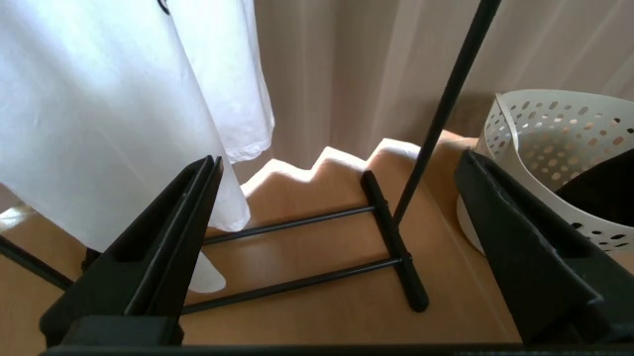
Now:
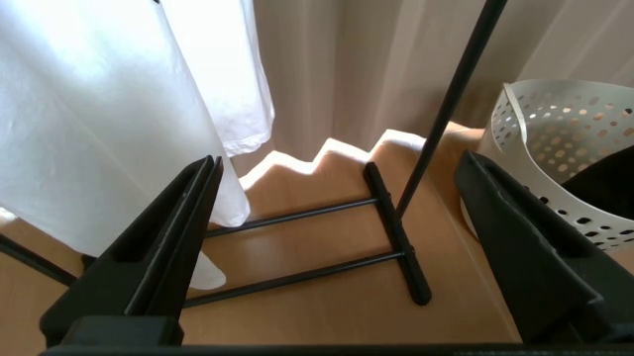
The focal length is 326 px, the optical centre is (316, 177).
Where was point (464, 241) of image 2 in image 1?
[460, 248]
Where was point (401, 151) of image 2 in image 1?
[398, 160]
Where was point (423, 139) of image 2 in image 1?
[419, 147]
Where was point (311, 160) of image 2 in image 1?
[309, 168]
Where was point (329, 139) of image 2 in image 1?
[327, 148]
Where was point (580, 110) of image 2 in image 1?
[570, 119]
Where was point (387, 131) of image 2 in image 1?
[384, 140]
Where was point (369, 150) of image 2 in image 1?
[365, 159]
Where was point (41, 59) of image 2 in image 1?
[59, 66]
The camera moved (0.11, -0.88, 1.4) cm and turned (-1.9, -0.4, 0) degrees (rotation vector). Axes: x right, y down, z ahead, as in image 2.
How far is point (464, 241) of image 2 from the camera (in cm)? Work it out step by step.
In image 1: (460, 248)
Lens distortion: small
Corrected for the turn = (460, 248) rotated by (1.9, 0.4, 0) degrees = (462, 237)
Parallax in y = 237 − 241 = -4 px, too small to triangulate
Depth ≈ 86.5 cm
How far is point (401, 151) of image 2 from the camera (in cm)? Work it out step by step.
In image 1: (398, 160)
Lens distortion: small
Corrected for the turn = (398, 160) rotated by (1.9, 0.4, 0) degrees = (401, 149)
Parallax in y = 149 − 151 = -2 px, too small to triangulate
Depth ≈ 106.2 cm
